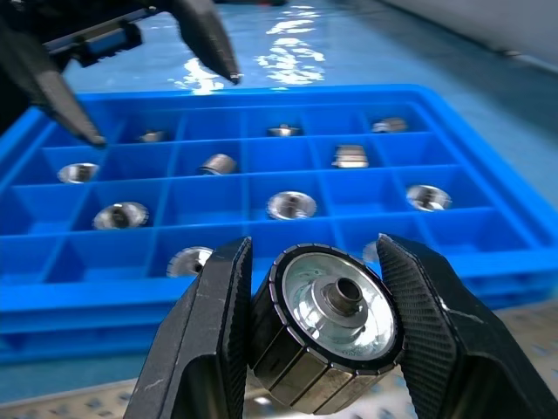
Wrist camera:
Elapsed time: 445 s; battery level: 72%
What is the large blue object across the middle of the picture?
A tray divided into compartments
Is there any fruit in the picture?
No, there is no fruit in the picture.
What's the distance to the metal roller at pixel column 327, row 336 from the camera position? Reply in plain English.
Roughly 0.072m from the viewpoint.
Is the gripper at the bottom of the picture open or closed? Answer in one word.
Closed
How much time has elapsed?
The elapsed time is 445 s.
